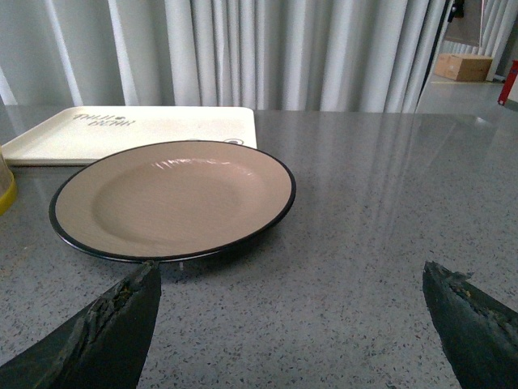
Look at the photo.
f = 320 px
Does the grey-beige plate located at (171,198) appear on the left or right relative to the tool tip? left
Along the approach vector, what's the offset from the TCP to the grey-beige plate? approximately 8.7 inches
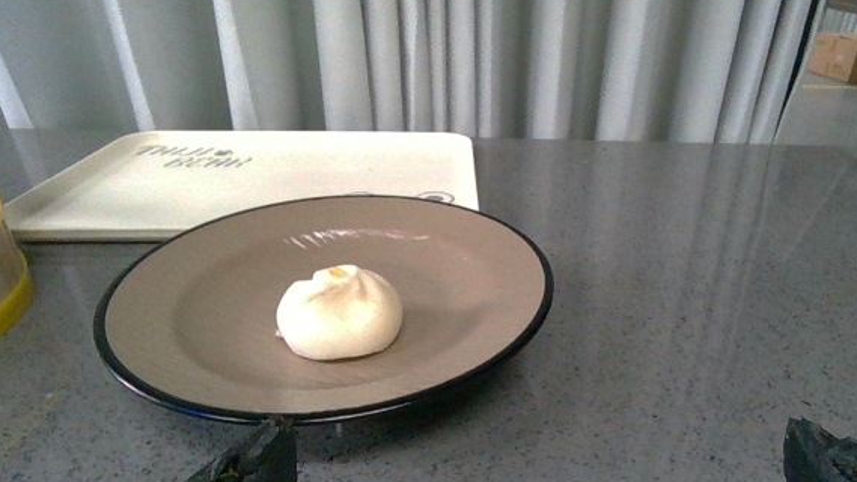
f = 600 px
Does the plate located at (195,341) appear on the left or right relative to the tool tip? left
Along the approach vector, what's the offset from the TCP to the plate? approximately 6.4 inches
